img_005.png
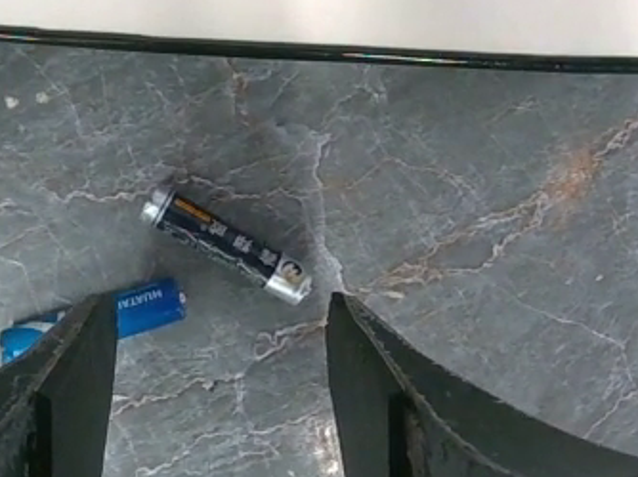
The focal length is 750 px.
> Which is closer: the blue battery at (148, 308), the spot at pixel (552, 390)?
blue battery at (148, 308)
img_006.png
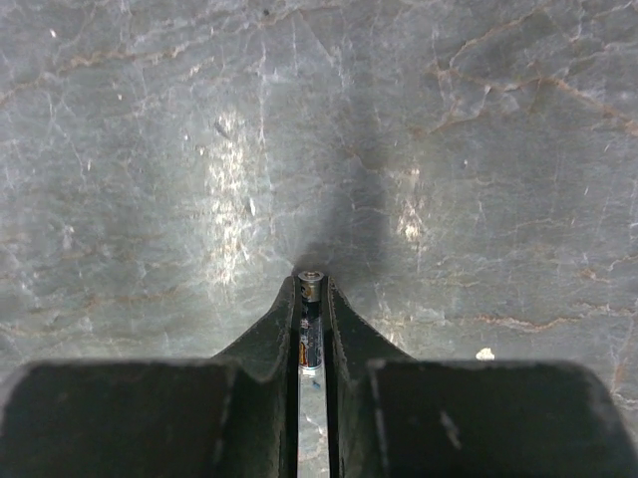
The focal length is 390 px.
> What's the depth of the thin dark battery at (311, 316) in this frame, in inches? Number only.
5.8
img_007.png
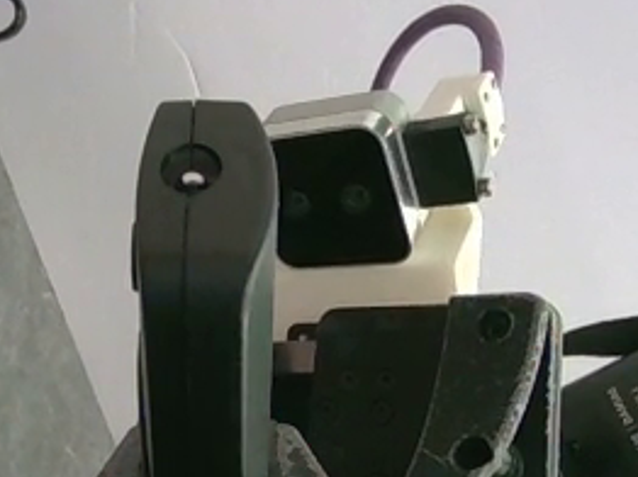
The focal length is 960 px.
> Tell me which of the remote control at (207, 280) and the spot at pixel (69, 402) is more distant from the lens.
spot at pixel (69, 402)
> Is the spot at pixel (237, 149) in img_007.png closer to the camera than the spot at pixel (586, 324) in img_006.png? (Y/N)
Y
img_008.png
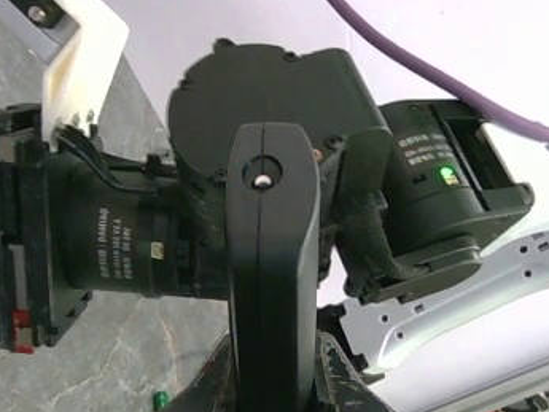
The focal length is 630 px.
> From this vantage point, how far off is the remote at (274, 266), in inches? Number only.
3.2
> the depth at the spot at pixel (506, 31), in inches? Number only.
30.5
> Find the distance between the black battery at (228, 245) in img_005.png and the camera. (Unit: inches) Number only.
6.6
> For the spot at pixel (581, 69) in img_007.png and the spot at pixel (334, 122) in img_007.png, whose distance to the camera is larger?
spot at pixel (581, 69) in img_007.png
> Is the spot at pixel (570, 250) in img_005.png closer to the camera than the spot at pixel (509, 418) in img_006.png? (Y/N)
N
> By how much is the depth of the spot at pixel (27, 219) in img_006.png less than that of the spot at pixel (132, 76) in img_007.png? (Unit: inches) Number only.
25.3
